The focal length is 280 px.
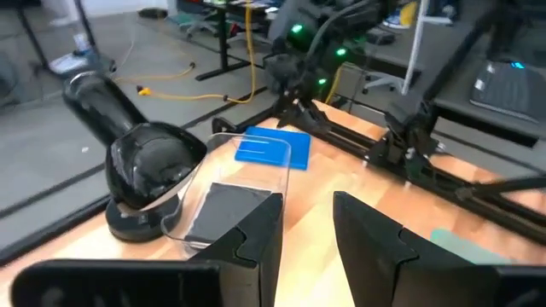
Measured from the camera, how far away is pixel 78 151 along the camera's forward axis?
206.5cm

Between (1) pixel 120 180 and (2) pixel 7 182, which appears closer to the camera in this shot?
(1) pixel 120 180

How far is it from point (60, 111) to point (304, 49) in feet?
9.47

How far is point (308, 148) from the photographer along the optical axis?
72.1cm

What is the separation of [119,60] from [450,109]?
12.442 feet

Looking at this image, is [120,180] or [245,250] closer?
[245,250]

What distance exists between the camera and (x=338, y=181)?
64.2cm

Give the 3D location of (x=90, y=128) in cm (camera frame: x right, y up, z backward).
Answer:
(-20.6, 3.2, -30.5)

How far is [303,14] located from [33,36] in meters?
3.54

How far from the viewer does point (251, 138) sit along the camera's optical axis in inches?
29.04

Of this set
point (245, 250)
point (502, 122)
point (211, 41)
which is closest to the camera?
point (245, 250)

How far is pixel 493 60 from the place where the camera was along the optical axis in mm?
1071

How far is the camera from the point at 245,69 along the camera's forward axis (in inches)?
135.08

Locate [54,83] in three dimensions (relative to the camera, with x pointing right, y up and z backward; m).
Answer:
(-2.358, 0.774, -2.908)

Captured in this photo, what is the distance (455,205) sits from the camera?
59.7cm

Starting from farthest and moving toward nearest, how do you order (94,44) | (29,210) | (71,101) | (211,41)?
(211,41) > (94,44) > (29,210) > (71,101)

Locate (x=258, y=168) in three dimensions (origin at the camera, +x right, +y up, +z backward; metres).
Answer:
(-0.041, -0.028, -0.659)

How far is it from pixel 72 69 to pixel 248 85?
6.144 ft

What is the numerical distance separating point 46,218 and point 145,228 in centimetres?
155.1

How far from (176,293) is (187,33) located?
501.8cm

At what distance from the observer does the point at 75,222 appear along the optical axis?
49.7cm

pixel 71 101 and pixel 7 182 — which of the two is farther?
pixel 7 182

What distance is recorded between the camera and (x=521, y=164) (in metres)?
2.15
